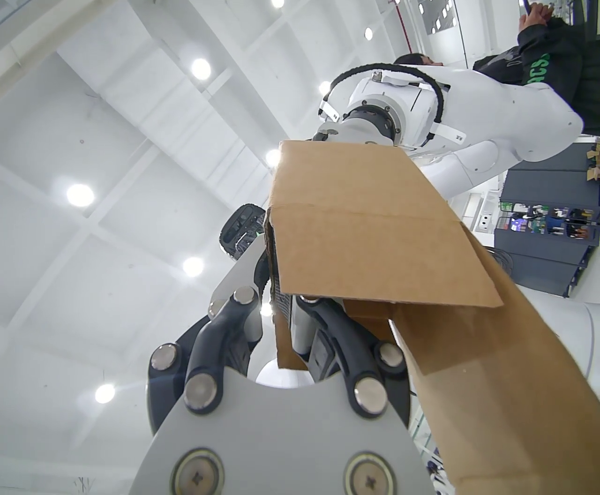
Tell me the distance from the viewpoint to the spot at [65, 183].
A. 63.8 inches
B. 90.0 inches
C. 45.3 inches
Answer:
B
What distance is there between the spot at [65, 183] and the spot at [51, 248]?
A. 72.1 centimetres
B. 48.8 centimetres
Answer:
A
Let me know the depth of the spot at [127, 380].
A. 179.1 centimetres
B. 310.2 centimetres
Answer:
B
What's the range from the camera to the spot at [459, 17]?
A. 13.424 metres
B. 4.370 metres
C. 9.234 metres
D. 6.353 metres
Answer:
B
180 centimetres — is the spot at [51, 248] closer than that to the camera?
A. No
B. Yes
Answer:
A
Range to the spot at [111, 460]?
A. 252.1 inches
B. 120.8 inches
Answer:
B
